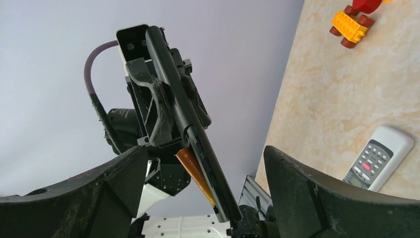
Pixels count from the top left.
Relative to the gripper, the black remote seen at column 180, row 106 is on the left.
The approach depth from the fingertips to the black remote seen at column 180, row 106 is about 1.6 cm.
